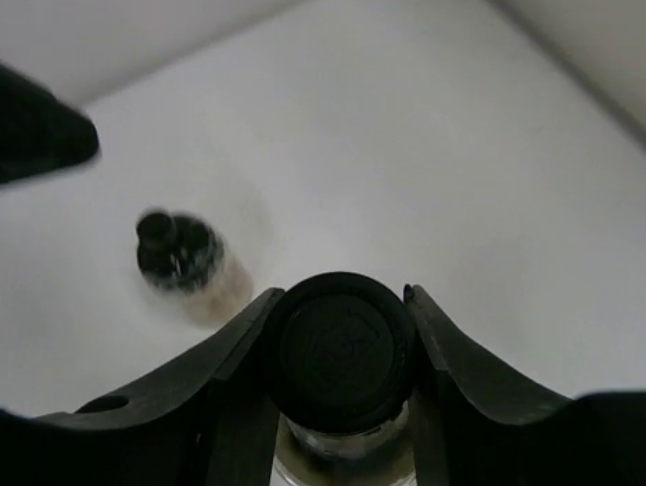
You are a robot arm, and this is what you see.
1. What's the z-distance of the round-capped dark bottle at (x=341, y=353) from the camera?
That's 101 millimeters.
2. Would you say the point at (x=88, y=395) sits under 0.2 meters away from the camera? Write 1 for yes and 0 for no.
0
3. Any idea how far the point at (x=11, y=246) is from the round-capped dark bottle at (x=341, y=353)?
Around 526 millimeters.
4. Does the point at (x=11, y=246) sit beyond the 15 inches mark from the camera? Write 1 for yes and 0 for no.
1
